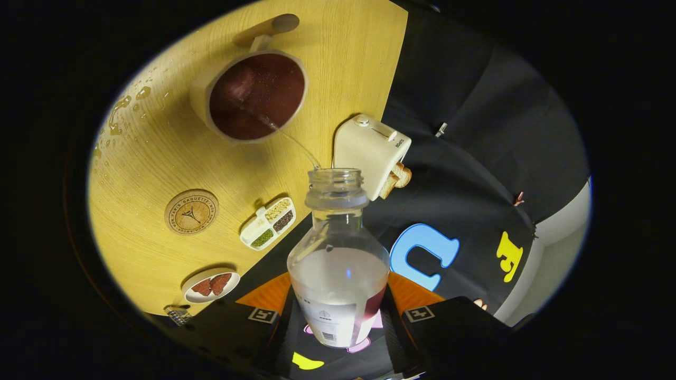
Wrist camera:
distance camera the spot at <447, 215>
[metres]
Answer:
0.696 metres
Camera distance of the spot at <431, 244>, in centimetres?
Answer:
63.2 centimetres
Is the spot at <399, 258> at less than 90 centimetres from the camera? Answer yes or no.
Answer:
Yes
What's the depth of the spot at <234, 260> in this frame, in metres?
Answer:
0.375 metres
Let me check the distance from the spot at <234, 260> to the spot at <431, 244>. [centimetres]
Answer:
71.5 centimetres
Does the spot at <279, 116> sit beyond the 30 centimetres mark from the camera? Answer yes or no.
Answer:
No
